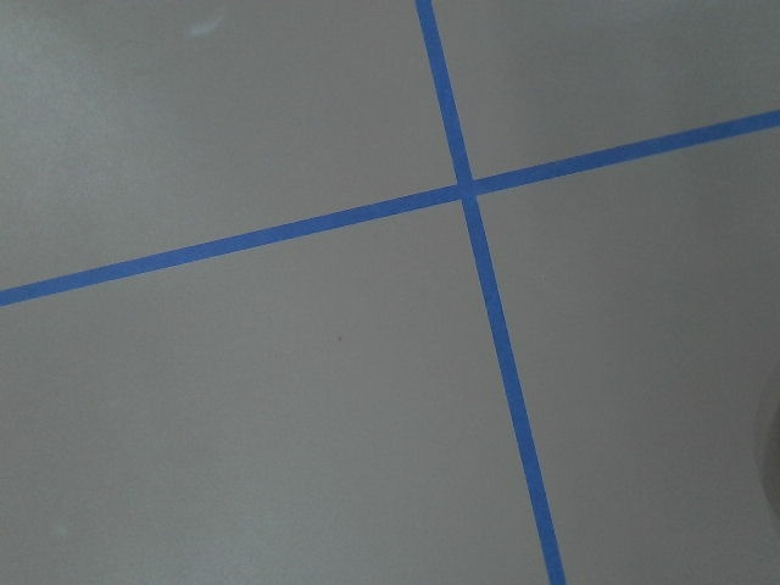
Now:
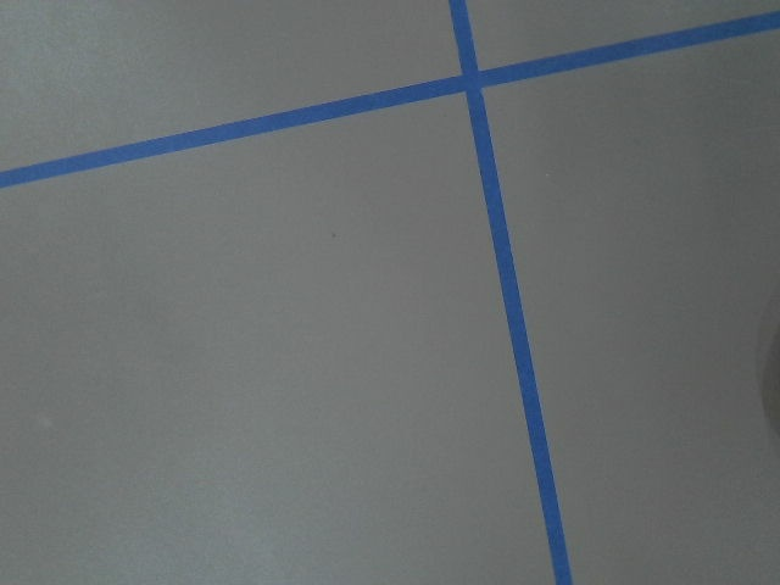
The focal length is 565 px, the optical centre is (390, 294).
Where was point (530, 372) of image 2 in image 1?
[536, 467]
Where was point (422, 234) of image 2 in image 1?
[425, 335]
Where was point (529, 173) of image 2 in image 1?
[525, 274]
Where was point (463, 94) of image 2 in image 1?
[459, 202]
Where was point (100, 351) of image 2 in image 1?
[114, 458]
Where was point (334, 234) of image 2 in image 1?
[340, 338]
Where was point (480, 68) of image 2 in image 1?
[475, 177]
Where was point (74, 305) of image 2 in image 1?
[89, 413]
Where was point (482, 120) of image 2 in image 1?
[478, 225]
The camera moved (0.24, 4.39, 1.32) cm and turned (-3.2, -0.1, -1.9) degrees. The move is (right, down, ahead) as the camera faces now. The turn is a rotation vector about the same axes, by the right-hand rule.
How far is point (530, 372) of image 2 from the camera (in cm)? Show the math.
In image 1: (536, 467)
Lens distortion: small
Without the rotation = (536, 467) rotated by (3.2, 0.1, 1.9) degrees = (530, 438)
Shift in y = 438 - 372 = 66 px
Pixels from centre = 438 - 294 = 144 px
Depth = (focal length · move down - pixels from centre · move ahead) / shift = (565 · 4.39 - 144 · 1.32) / 66 = (2480.35 - 190.08) / 66 = 2290.27 / 66 = 34.7 cm
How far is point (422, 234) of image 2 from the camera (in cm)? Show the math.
In image 1: (425, 335)
Lens distortion: small
Without the rotation = (425, 335) rotated by (3.2, 0.1, 1.9) degrees = (425, 305)
Shift in y = 305 - 234 = 71 px
Pixels from centre = 305 - 294 = 11 px
Depth = (focal length · move down - pixels from centre · move ahead) / shift = (565 · 4.39 - 11 · 1.32) / 71 = (2480.35 - 14.52) / 71 = 2465.83 / 71 = 34.7 cm
